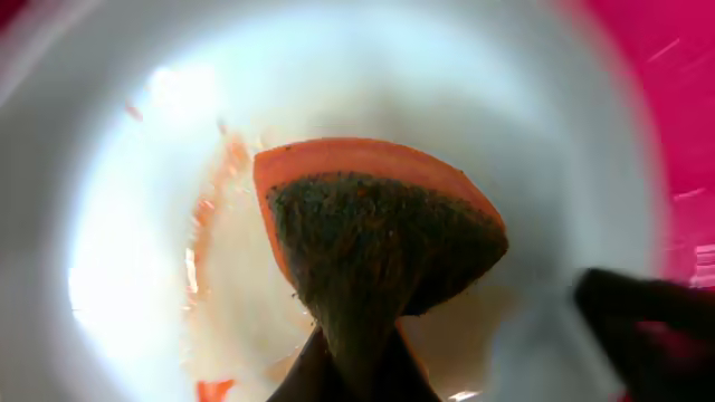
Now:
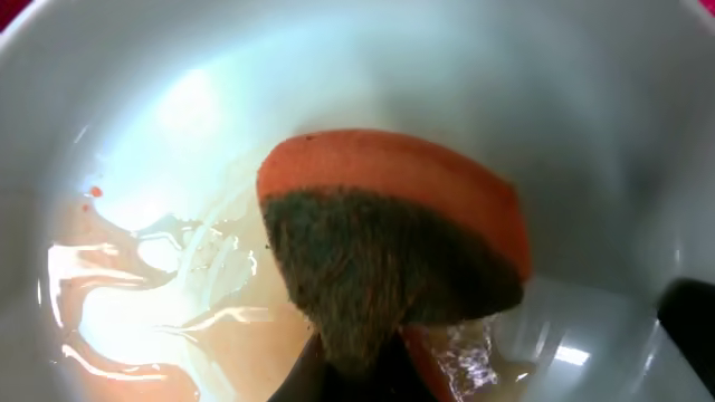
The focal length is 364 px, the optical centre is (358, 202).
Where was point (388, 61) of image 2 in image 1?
[392, 68]
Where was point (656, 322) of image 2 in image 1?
[562, 303]
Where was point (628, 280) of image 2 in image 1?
[544, 268]
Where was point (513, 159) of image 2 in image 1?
[470, 157]
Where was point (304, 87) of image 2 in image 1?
[328, 73]
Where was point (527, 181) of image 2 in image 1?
[479, 177]
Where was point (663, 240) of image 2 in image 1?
[569, 237]
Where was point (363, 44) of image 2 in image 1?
[377, 51]
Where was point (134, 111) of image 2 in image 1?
[192, 62]
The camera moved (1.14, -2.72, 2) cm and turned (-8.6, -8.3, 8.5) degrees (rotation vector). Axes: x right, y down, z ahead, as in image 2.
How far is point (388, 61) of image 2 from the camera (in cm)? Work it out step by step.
In image 1: (392, 68)
Lens distortion: small
Without the rotation = (392, 68) rotated by (8.6, 8.3, -8.5) degrees = (424, -10)
Disparity in y = -10 − 61 = -71 px
Pixels from centre = -10 − 202 = -212 px
Depth = (focal length × move down − pixels from centre × move ahead) ÷ disparity = (364 × (-2.72) − (-212) × 2) ÷ (-71) = (-990.08 − (-424)) ÷ (-71) = -566.08 ÷ (-71) = 8.0 cm
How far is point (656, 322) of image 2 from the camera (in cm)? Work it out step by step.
In image 1: (562, 303)
Lens distortion: small
Without the rotation = (562, 303) rotated by (8.6, 8.3, -8.5) degrees = (641, 216)
Disparity in y = 216 − 322 = -106 px
Pixels from centre = 216 − 202 = 14 px
Depth = (focal length × move down − pixels from centre × move ahead) ÷ disparity = (364 × (-2.72) − 14 × 2) ÷ (-106) = (-990.08 − 28) ÷ (-106) = -1018.08 ÷ (-106) = 9.6 cm
